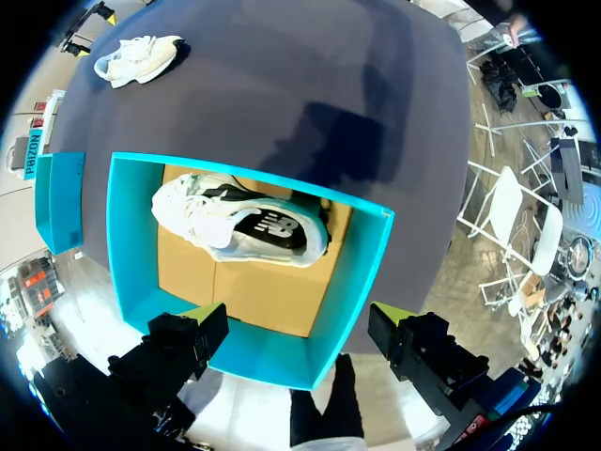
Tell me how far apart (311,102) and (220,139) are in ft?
0.549

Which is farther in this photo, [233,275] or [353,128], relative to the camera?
[233,275]

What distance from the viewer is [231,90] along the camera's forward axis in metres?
0.278

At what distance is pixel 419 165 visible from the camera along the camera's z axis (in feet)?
0.990

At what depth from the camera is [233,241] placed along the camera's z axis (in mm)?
274

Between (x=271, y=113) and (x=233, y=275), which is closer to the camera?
(x=271, y=113)

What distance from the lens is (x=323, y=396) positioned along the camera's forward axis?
1.513 metres

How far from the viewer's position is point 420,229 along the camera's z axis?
1.075 feet

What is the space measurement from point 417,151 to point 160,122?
0.507m

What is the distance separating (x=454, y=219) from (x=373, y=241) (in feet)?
0.884

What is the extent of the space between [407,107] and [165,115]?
0.472 m

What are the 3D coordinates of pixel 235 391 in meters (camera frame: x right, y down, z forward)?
(-0.612, 1.544, 1.361)

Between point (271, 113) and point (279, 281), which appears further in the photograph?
point (279, 281)

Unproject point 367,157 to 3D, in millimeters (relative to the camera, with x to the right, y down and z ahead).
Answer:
(114, -121, 303)

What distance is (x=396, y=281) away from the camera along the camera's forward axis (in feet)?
1.155

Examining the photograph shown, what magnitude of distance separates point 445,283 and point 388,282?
1314 mm

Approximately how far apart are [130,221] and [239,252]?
0.213 meters

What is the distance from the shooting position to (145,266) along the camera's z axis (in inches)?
12.02

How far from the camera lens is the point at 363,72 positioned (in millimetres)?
265

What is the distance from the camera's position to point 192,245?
0.337 m

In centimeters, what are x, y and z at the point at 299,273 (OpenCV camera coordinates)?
(0.0, 7.7, 34.4)
